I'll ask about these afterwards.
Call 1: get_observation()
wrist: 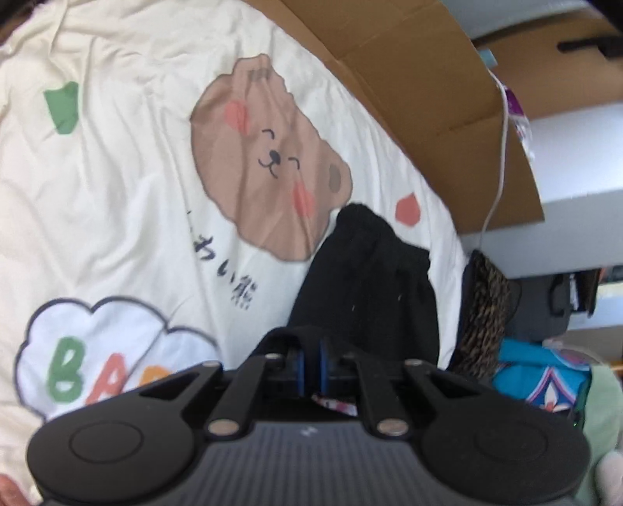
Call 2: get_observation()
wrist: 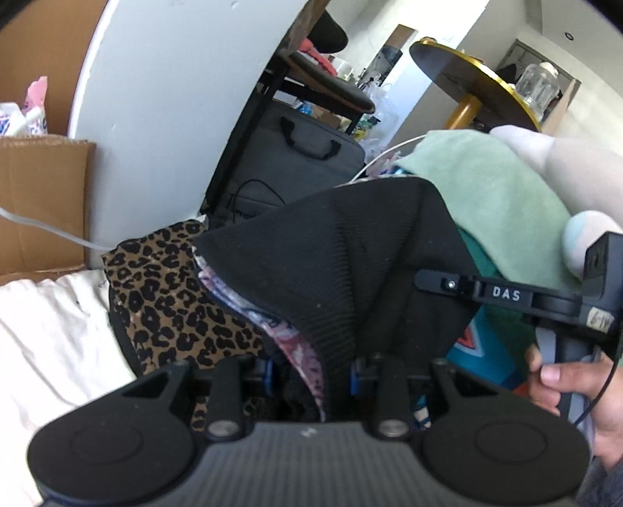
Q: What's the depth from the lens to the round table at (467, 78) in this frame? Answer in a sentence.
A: From where the picture was taken, the round table at (467, 78) is about 618 mm away.
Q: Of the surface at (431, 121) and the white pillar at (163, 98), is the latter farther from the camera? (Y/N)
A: N.
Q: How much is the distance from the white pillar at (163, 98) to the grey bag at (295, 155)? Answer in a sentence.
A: The real-world distance between the white pillar at (163, 98) and the grey bag at (295, 155) is approximately 421 mm.
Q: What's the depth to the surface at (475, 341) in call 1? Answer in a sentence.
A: The depth of the surface at (475, 341) in call 1 is 441 mm.
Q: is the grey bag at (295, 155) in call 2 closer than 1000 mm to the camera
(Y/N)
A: Y.
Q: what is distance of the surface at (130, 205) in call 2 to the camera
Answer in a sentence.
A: As far as I can tell, the surface at (130, 205) in call 2 is 346 mm from the camera.
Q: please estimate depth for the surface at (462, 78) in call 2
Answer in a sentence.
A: The surface at (462, 78) in call 2 has a depth from the camera of 644 mm.
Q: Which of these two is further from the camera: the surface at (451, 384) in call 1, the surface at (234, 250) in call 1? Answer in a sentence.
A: Comparing how far the surface at (451, 384) in call 1 and the surface at (234, 250) in call 1 are from the camera, the farther is the surface at (234, 250) in call 1.
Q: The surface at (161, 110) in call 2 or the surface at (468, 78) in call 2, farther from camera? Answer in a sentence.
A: Of the surface at (161, 110) in call 2 and the surface at (468, 78) in call 2, the one sitting further away is the surface at (468, 78) in call 2.
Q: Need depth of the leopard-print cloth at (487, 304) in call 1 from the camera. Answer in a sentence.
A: The camera is separated from the leopard-print cloth at (487, 304) in call 1 by 457 mm.
